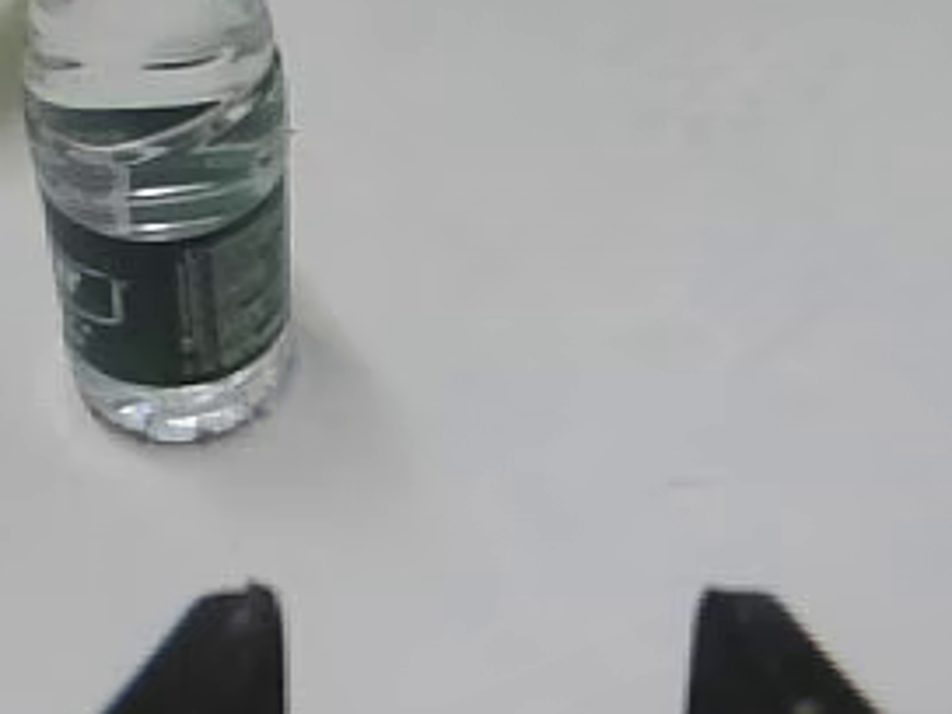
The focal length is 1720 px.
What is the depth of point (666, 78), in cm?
56.0
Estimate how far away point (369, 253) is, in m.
0.497
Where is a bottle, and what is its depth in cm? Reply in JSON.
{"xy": [159, 159], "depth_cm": 37.4}
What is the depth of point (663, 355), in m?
0.475
